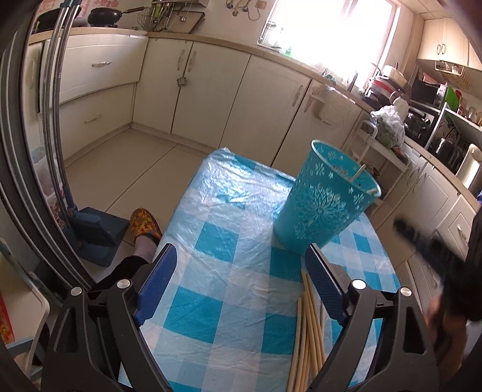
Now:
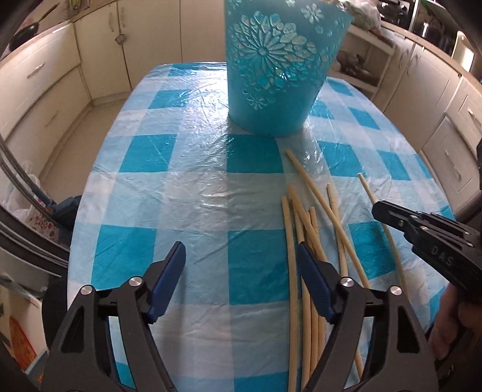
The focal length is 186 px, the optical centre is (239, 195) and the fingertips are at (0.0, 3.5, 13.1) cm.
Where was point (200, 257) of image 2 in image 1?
[248, 324]
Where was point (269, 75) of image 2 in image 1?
[316, 224]
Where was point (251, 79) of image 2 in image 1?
[304, 221]
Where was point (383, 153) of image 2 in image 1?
[368, 273]
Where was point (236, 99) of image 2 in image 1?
[285, 224]
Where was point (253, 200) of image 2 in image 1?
[282, 297]
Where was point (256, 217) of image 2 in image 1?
[282, 307]
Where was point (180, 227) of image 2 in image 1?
[238, 304]
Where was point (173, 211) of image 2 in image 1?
[235, 293]
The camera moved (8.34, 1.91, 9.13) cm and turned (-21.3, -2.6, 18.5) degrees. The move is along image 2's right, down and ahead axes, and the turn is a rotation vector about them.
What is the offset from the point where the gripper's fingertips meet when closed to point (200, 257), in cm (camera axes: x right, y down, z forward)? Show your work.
In image 1: (248, 324)
Lens distortion: too large to triangulate
Estimated depth ≈ 12.7 cm
Right of the camera ≈ -2.8 cm
Down from the camera ≈ 4.4 cm
Offset = (right, down, depth) - fingertips = (-2.8, 4.4, 12.7) - (0.0, 3.5, 13.1) = (-2.8, 0.9, -0.4) cm
Would closing now pinch that exact spot? maybe
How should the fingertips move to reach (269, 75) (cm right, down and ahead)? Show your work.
In image 1: (316, 224)
Lens distortion: significant, but it mostly cancels in the depth
Corrected for the turn = (316, 224) rotated by (21.3, 2.6, -18.5) degrees = (323, 126)
Disparity in x = 323 - 269 = 54 px
Pixels from centre = 323 - 239 = 84 px
Depth = (focal length * move right - pixels from centre * move ahead) / disparity = (186 * 8.34 - 84 * 9.13) / 54 = (1551.24 - 766.92) / 54 = 784.32 / 54 = 14.5 cm
Right of the camera ≈ 2.8 cm
Down from the camera ≈ -11.1 cm
Offset = (right, down, depth) - fingertips = (2.8, -11.1, 14.5) - (0.0, 3.5, 13.1) = (2.8, -14.6, 1.4) cm
Would closing now pinch that exact spot? no
